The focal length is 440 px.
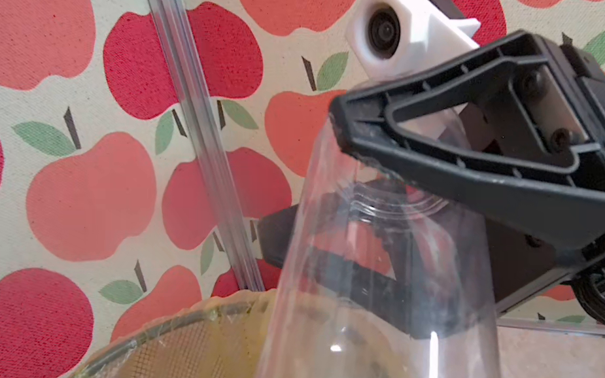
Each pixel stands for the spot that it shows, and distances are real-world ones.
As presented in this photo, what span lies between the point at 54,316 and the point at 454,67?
55.7 cm

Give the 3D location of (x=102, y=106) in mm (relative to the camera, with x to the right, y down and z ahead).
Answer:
(-249, -94, 624)

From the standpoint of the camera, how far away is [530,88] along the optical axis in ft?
0.454

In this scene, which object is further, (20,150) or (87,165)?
(87,165)

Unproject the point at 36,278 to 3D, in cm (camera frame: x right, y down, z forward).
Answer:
(-29.0, 9.7, 53.2)

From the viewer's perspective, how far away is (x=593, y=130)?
12.4 cm

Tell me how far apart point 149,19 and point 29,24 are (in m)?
0.175

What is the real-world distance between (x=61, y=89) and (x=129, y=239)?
0.624ft

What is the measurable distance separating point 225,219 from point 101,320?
265 mm

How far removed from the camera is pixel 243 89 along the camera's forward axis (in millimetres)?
718

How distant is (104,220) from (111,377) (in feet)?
1.093

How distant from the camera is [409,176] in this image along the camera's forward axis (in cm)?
11.1

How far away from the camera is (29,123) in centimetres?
54.2

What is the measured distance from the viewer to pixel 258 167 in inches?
30.13

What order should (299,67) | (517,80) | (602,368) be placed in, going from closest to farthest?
(517,80) < (602,368) < (299,67)

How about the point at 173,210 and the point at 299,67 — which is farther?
the point at 173,210

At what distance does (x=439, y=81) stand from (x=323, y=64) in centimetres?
53.3

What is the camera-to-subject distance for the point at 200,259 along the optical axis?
0.766 metres

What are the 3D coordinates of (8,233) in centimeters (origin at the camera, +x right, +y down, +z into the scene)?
(-30.3, 4.8, 51.4)

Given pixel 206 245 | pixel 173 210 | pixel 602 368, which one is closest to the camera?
pixel 602 368

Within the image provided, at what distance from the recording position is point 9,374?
0.499m

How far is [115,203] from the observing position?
0.631m

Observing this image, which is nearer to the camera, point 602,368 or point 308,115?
point 602,368
